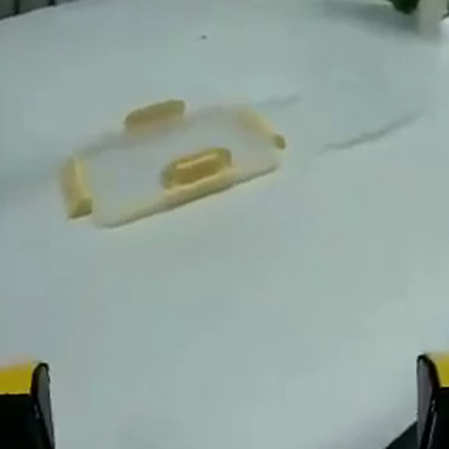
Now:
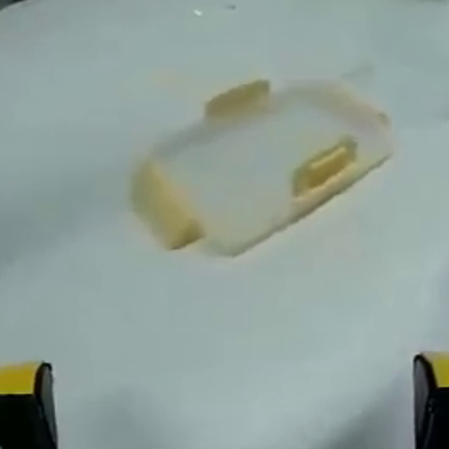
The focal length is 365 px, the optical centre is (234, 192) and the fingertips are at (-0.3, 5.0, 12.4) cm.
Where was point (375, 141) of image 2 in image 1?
[260, 156]
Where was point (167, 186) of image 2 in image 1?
[79, 175]
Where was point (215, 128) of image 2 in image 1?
[132, 136]
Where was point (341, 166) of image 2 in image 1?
[214, 170]
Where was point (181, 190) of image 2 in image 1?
[86, 178]
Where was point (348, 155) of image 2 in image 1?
[221, 162]
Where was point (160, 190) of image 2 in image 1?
[75, 177]
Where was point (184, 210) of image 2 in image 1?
[84, 192]
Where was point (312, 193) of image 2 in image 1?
[182, 189]
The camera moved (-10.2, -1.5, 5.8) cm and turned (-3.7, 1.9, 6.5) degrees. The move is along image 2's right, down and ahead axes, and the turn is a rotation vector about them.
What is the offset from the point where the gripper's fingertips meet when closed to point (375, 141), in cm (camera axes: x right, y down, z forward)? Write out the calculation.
Match in image 1: (260, 156)
Lens distortion: large, but it has little effect on this depth
Without the rotation = (260, 156) rotated by (3.7, -1.9, -6.5) degrees = (242, 130)
Parallax in x = 242 - 375 = -133 px
Pixels from centre = 242 - 234 = 8 px
Depth = (focal length * move right - pixels from centre * move ahead) / parallax = (365 * (-10.2) - 8 * 5.8) / (-133) = (-3723 - 46.4) / (-133) = -3769.4 / (-133) = 28.3 cm
Right of the camera ~ 11.6 cm
Down from the camera ~ -4.2 cm
Offset = (right, down, depth) - fingertips = (11.6, -4.2, 28.3) - (-0.3, 5.0, 12.4) = (11.9, -9.2, 15.9) cm
Is that point where the fingertips would close? no
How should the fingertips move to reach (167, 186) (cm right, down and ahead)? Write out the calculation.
Match in image 1: (79, 175)
Lens distortion: too large to triangulate
Depth by eye ~ 23.3 cm
Right of the camera = (x - centre x) * depth / focal length = (167 - 234) * 23.3 / 365 = -4.3 cm
Down from the camera = (y - centre y) * depth / focal length = (186 - 192) * 23.3 / 365 = -0.4 cm
Offset = (right, down, depth) - fingertips = (-4.3, -0.4, 23.3) - (-0.3, 5.0, 12.4) = (-4.0, -5.4, 10.9) cm
Is that point where the fingertips would close? no
